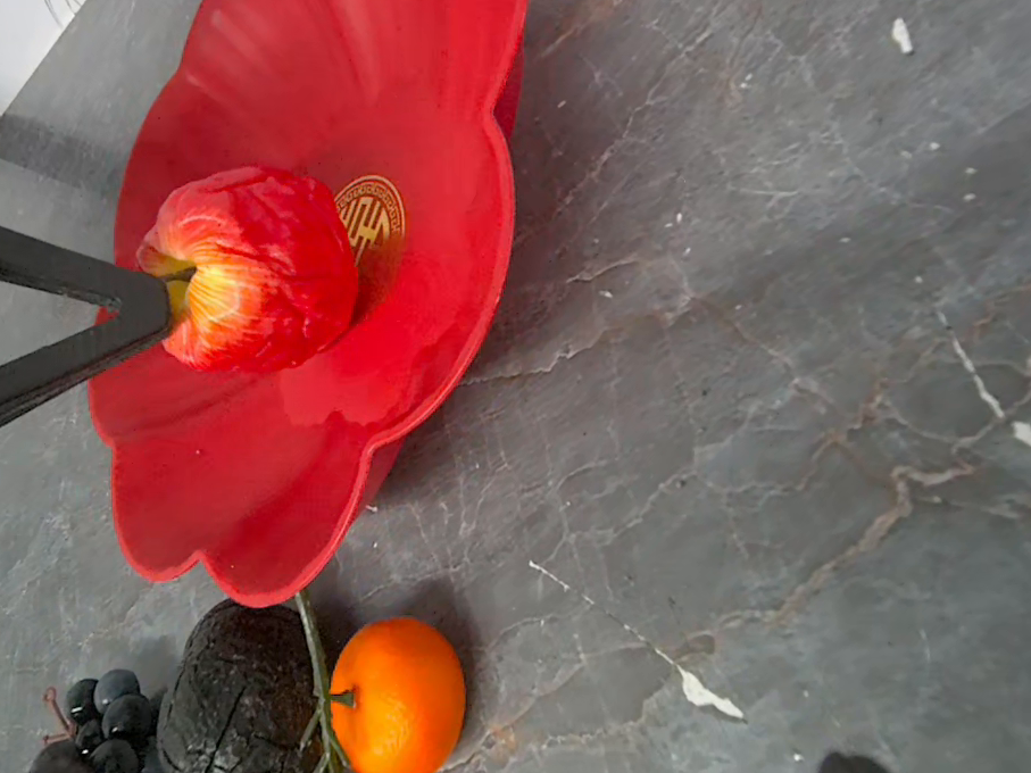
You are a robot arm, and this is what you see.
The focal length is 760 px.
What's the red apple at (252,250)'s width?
approximately 0.06 meters
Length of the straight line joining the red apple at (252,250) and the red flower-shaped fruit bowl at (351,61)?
approximately 0.11 meters
